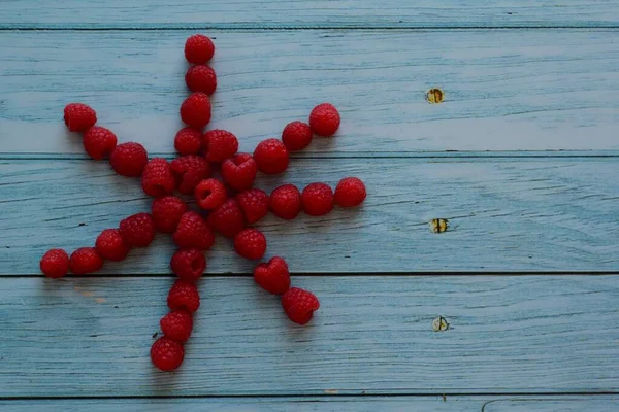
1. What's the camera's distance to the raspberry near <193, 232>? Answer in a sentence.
The depth is 24.9in.
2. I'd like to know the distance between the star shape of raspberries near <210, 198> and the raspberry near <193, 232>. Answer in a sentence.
It comes to 0.9in.
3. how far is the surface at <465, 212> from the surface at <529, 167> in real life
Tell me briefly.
Approximately 2.0in.
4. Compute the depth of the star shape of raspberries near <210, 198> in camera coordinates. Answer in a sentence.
It's roughly 24.9in from the lens.
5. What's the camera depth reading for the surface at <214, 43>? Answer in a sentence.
It's 26.4in away.
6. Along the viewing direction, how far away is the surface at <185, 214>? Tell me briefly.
Roughly 25.0in.
